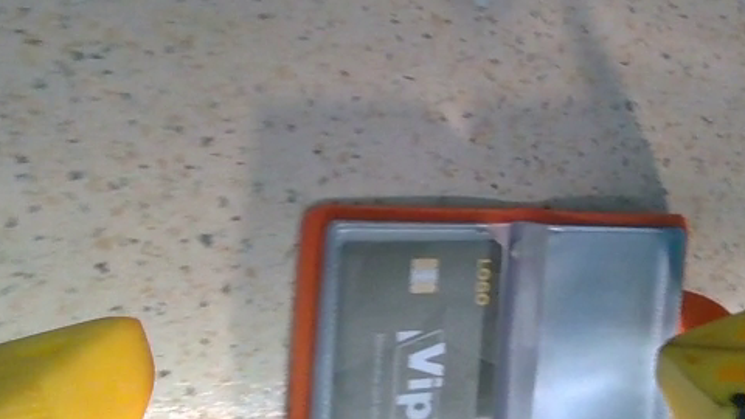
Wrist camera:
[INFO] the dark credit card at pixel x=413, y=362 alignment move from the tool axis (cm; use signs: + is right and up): -1.1, -8.0
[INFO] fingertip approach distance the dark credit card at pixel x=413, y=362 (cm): 7.0
